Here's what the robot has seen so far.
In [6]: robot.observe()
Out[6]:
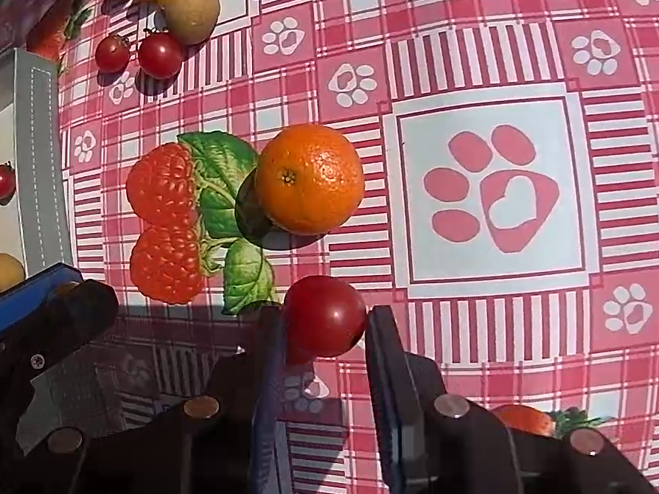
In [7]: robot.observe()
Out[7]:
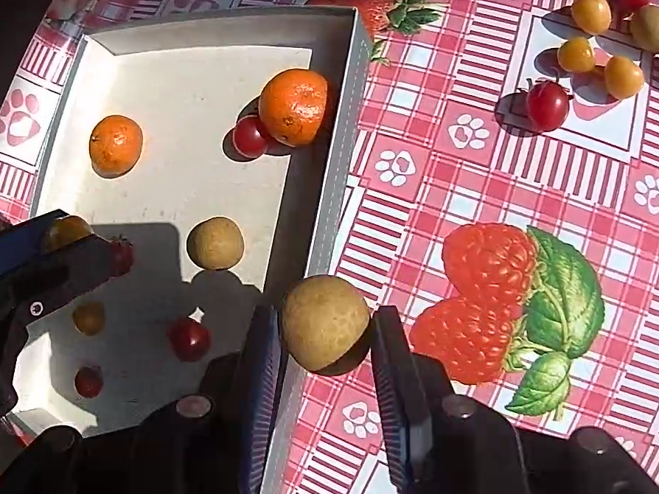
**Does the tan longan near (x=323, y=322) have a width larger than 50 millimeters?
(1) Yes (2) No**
(2) No

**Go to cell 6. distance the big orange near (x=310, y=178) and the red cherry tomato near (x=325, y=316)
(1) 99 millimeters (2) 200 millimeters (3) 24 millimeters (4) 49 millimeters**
(4) 49 millimeters

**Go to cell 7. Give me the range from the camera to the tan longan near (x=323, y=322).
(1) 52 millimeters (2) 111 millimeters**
(2) 111 millimeters

